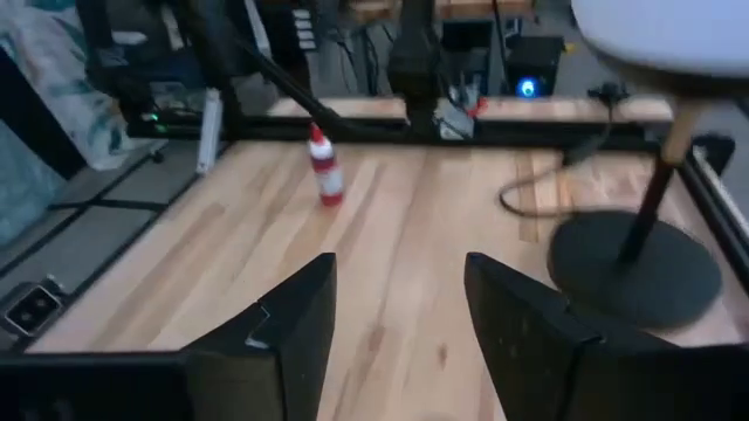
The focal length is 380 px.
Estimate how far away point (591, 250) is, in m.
0.397
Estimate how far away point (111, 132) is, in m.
2.631
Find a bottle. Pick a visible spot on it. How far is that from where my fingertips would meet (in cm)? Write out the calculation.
Where the fingertips would meet: pixel (409, 272), depth ≈ 10.9 cm
Bottle: pixel (329, 174), depth ≈ 52.4 cm
Forward = object depth - fingertip depth = 52.4 - 10.9 = 41.5 cm
Right of the fingertips ≈ -7.0 cm
Down from the fingertips ≈ -6.4 cm
Distance = √(forward² + right² + down²) = √(41.5² + (-7.0)² + (-6.4)²) = 42.6 cm
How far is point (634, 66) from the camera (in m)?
0.232
